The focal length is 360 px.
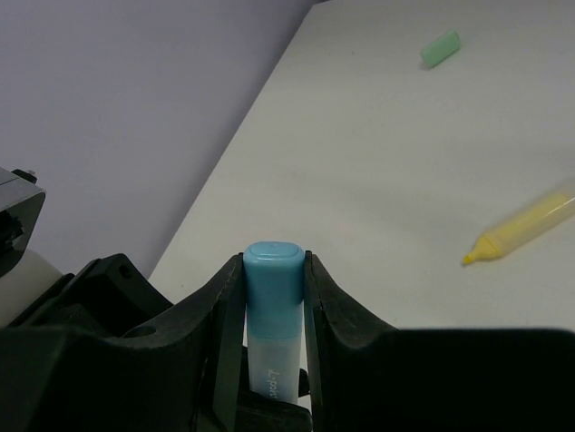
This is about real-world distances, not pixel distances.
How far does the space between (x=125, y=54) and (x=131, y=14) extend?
5.6cm

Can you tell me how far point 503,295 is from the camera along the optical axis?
10.50 inches

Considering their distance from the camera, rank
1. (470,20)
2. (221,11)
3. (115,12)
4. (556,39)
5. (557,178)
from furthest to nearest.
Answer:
(221,11) → (115,12) → (470,20) → (556,39) → (557,178)

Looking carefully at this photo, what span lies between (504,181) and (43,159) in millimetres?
556

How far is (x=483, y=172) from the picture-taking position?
319 mm

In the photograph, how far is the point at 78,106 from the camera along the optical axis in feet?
1.64

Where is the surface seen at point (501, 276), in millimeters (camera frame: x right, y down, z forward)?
(165, 47, 274)

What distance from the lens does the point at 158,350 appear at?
48 millimetres

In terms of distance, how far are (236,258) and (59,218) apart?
49.1 cm

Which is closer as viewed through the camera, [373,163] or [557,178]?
[557,178]

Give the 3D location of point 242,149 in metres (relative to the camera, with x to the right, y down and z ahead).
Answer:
(-0.074, -0.110, 0.592)

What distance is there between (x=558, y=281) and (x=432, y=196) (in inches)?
4.89

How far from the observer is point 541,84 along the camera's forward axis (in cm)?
32.1

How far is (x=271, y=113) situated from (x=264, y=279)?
0.49 metres

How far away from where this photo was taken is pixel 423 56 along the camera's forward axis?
0.41 meters

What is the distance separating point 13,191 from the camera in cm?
13.3

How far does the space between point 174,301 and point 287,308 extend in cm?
43.0

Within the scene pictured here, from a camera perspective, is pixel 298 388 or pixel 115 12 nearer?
pixel 298 388

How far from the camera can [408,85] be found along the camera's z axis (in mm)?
424

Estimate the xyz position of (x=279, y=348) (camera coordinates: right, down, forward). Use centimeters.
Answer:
(-0.3, 5.5, 14.7)

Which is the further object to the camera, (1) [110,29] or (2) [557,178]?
(1) [110,29]

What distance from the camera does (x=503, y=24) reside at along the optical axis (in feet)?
1.24

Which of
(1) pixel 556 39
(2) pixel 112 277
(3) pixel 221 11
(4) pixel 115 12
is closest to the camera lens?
(2) pixel 112 277
